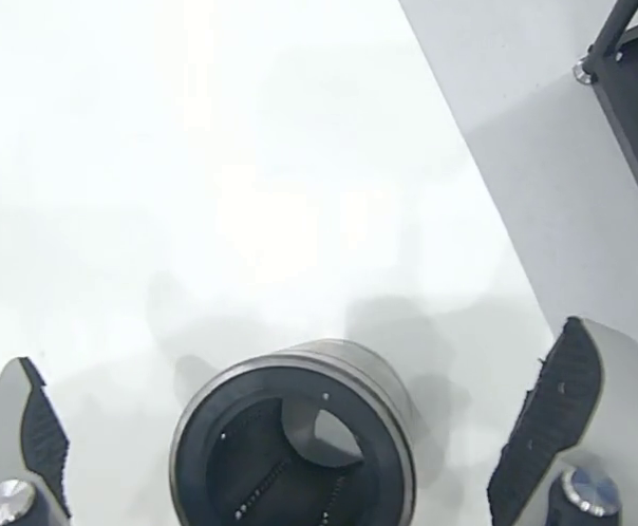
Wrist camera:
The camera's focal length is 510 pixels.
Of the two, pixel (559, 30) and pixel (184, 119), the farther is pixel (559, 30).
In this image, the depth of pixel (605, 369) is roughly 8.3 centimeters.
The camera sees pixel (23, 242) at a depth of 19.2 centimeters.
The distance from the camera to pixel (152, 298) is 17.9 centimeters.
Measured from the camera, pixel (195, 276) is 17.6 centimeters away.
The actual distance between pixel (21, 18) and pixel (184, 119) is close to 8.4 centimeters.
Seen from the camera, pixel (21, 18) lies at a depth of 20.2 centimeters.
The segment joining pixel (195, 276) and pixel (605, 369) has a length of 13.1 centimeters.
